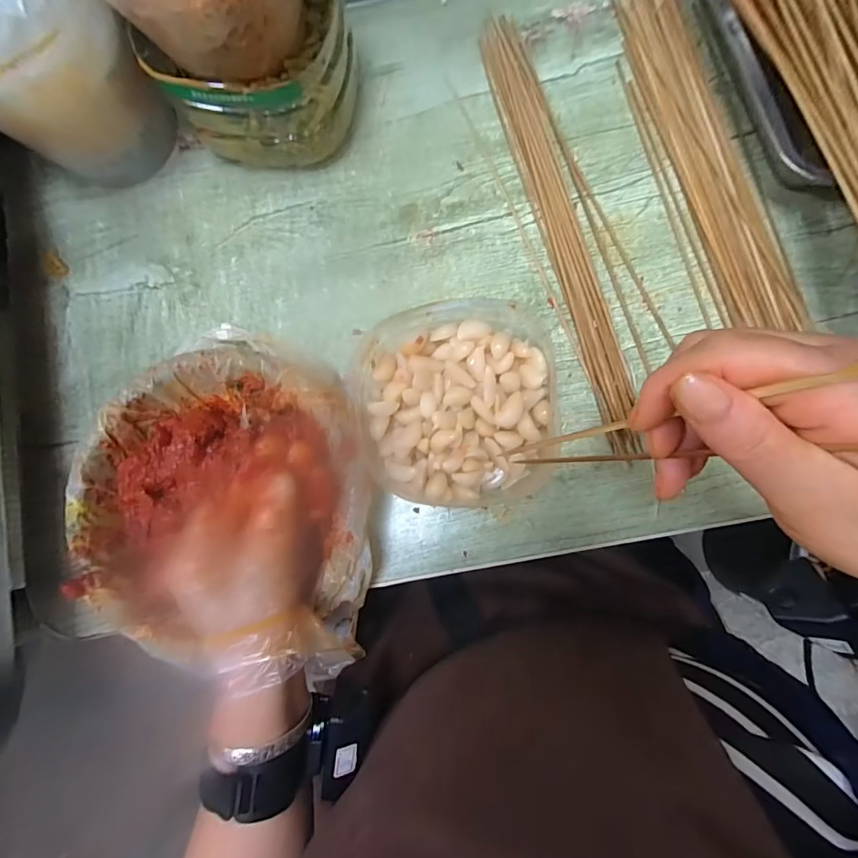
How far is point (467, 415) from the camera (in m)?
0.29
